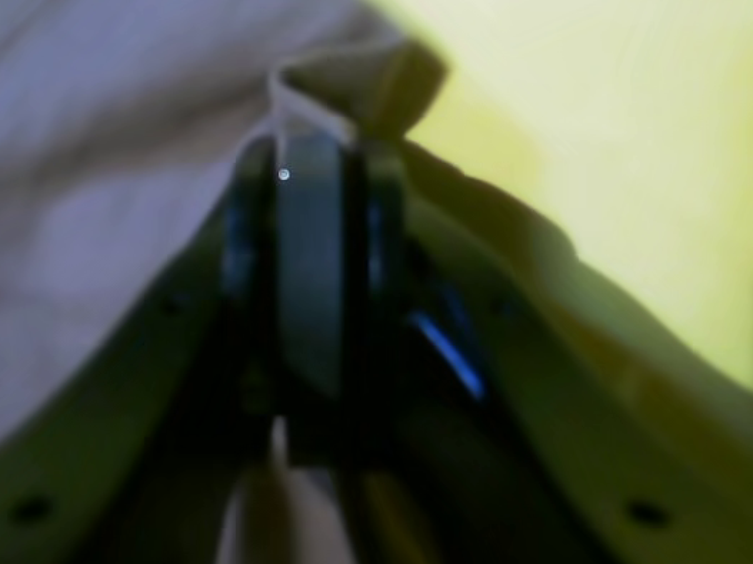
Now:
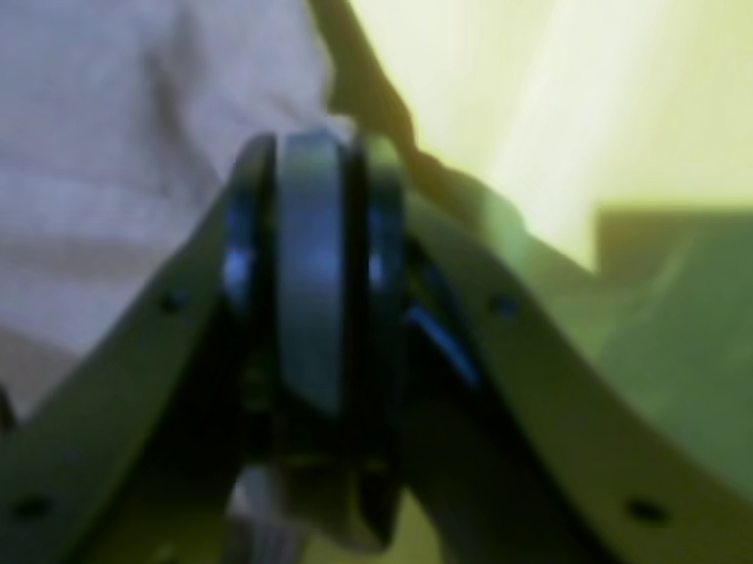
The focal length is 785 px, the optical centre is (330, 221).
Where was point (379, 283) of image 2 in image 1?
on the gripper
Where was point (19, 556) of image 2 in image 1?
on the gripper
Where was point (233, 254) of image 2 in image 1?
on the gripper
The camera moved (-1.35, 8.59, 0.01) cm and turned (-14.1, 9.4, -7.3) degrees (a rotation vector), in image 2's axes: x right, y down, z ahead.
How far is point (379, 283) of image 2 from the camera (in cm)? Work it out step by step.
In image 1: it moves with the camera, so can't triangulate
Depth by eye ≈ 9.4 cm
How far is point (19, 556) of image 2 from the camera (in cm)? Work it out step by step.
In image 1: it moves with the camera, so can't triangulate
Depth by eye ≈ 5.3 cm
